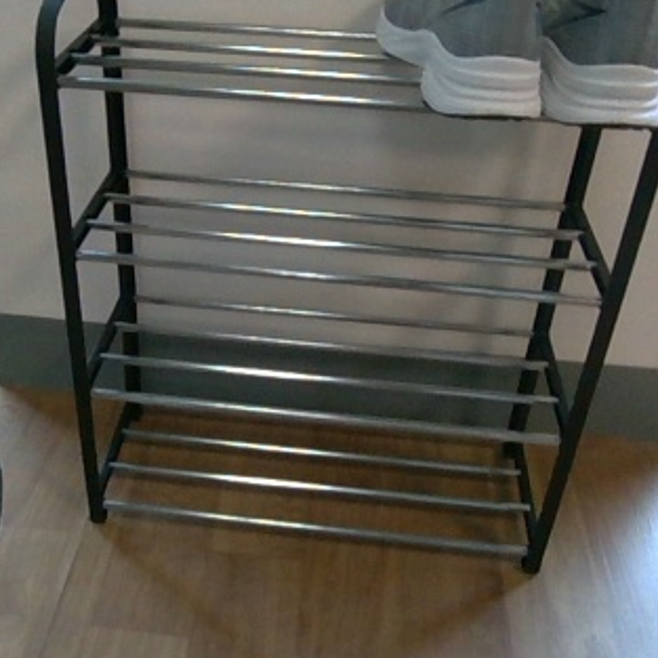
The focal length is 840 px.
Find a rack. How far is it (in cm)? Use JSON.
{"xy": [339, 427], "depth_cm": 101.7}
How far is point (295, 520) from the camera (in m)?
0.91
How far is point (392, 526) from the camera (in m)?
0.90
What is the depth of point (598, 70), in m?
0.57
